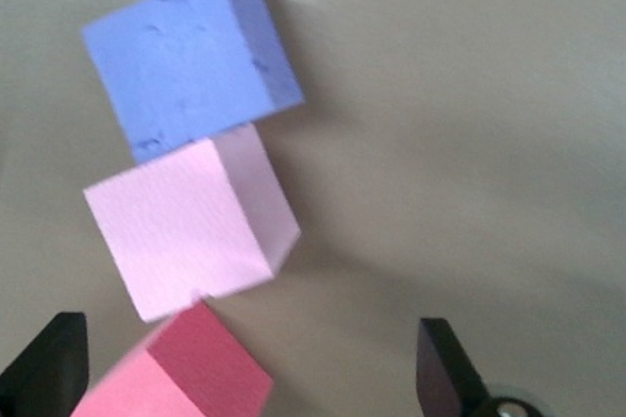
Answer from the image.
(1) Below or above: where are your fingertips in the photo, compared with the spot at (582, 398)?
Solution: above
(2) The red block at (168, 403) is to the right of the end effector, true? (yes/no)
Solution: no
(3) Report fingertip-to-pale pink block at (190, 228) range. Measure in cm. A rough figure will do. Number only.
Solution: 7
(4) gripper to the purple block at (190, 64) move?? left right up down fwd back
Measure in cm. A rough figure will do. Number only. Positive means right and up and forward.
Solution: [-3, 8, 6]
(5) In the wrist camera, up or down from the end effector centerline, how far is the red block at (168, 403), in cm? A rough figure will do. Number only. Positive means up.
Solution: -6
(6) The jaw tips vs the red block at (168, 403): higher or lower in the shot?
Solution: higher
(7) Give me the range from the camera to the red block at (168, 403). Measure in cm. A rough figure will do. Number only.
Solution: 24
